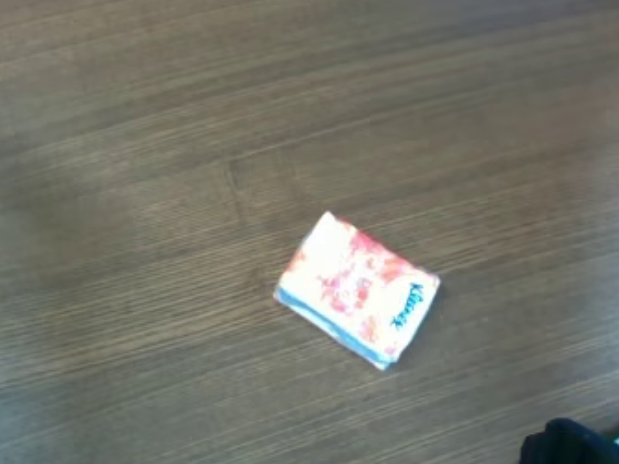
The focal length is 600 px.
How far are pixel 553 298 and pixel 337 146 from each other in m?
0.156

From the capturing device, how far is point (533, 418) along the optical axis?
33.6 cm

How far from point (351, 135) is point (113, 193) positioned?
5.95 inches

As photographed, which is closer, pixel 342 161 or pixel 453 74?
pixel 342 161

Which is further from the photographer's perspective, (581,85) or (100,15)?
(581,85)

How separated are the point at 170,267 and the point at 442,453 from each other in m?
0.177

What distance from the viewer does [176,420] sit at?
0.305m

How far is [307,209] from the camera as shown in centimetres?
36.0

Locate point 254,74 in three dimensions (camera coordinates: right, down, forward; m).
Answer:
(-0.037, -0.102, 0.389)

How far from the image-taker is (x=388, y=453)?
1.038ft

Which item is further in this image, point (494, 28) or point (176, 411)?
point (494, 28)

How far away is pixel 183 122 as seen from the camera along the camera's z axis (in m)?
0.368

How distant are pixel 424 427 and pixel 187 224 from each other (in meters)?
0.172

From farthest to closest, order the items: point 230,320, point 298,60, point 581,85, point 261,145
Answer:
point 581,85 → point 298,60 → point 261,145 → point 230,320

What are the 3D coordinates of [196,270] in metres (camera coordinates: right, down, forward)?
(-0.064, 0.022, 0.335)

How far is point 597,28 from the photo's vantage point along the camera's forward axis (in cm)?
44.6

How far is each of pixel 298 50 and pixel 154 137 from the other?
0.114m

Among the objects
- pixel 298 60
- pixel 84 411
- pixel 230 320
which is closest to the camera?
pixel 84 411

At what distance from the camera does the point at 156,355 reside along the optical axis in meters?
0.315

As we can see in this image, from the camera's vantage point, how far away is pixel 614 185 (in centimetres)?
39.9

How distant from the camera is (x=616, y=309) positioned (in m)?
0.367

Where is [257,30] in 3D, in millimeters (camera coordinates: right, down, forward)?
(-36, -135, 402)

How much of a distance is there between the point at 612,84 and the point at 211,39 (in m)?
0.274
